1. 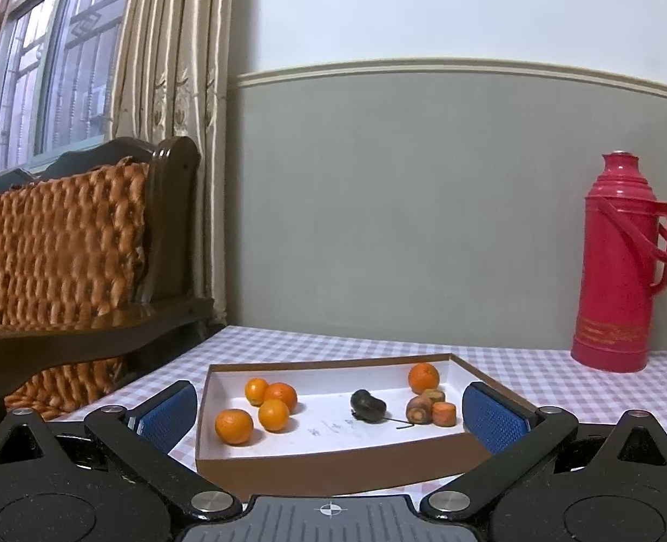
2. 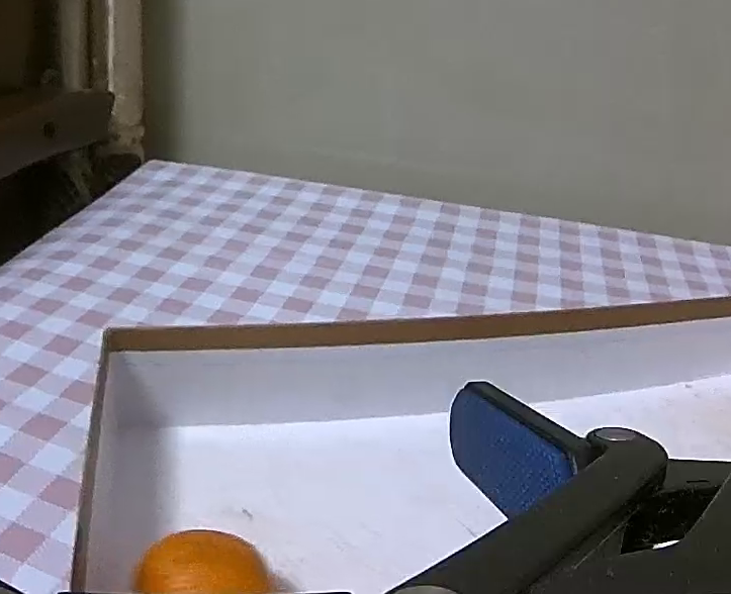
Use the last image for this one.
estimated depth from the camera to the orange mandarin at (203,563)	19.3 cm
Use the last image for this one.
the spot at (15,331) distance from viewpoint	34.7 cm
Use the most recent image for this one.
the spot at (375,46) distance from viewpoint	58.0 cm
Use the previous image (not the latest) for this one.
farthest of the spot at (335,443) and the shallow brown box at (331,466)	the spot at (335,443)
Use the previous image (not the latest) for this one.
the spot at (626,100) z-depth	61.4 cm
